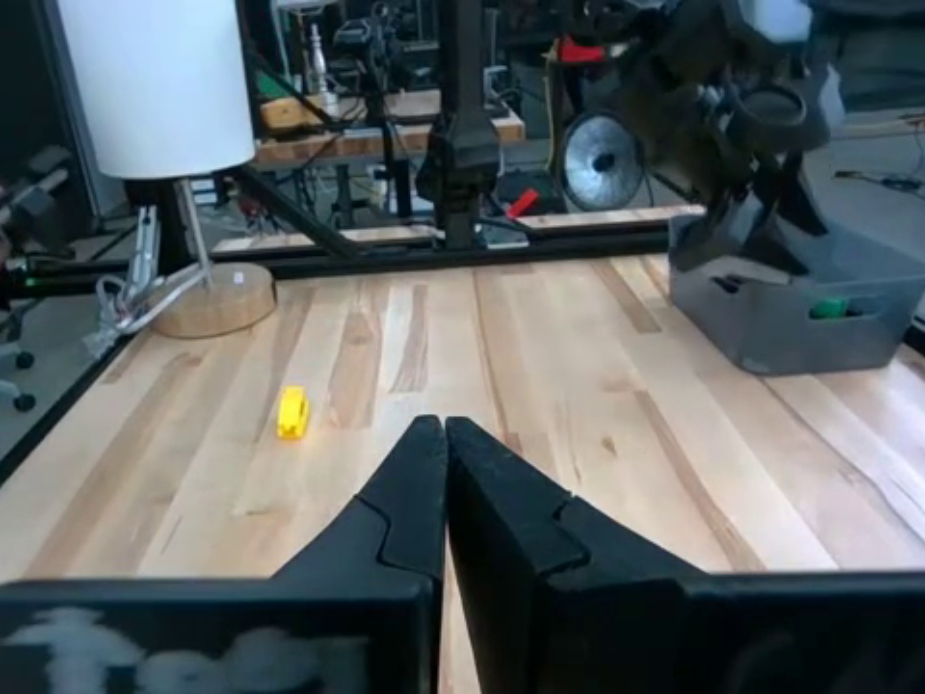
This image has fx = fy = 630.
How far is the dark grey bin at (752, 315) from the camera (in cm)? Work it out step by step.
Actual size ≈ 11.3 cm
Opposite edges: (797, 233), (808, 373)
Size in the image = √((808 − 797)² + (373 − 233)²) = 140 px
Depth = focal length × actual size / size in the image = 630 × 11.3 / 140 = 50.9 cm
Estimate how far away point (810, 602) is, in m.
0.035
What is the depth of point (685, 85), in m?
0.425
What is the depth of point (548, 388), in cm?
51.7
